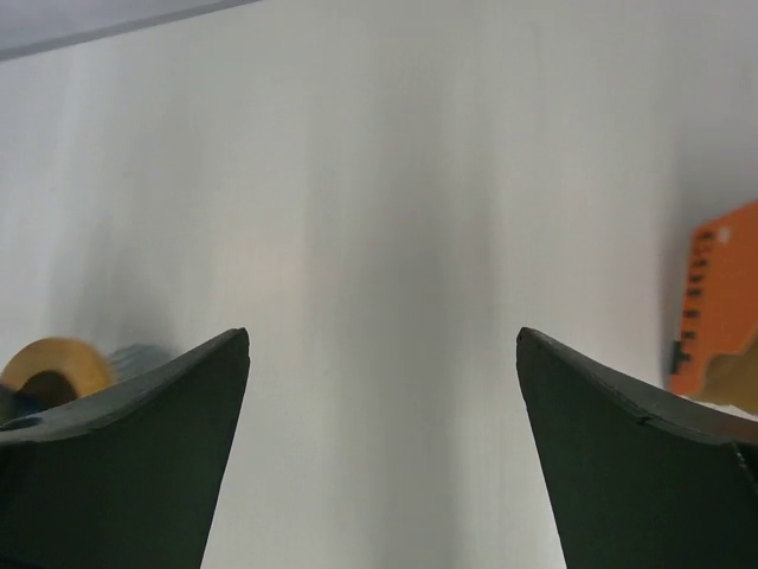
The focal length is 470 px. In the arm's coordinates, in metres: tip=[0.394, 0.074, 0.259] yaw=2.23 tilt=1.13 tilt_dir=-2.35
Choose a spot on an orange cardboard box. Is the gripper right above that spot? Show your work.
Orange cardboard box: at (714, 362)
Spot straight below the gripper: (466, 369)
Gap right in the picture ≈ 0.154 m
Gap up in the picture ≈ -0.002 m
Picture right, in the arm's axes = (cos(yaw), sin(yaw)) = (cos(2.23), sin(2.23)) = (-0.612, 0.790)
Picture up, in the arm's axes = (-sin(yaw), cos(yaw)) = (-0.790, -0.612)
Move = gap right × picture right + gap up × picture up = 0.154 × (-0.612, 0.790) + (-0.002) × (-0.790, -0.612) = (-0.093, 0.123) m
Goal = tip + move = (0.394, 0.074) + (-0.093, 0.123) = (0.301, 0.197) m
Length of the move = √((-0.093)² + 0.123²) = 0.154 m
Lined up (within 0.02 m)? 0.154 ≥ 0.02, so no
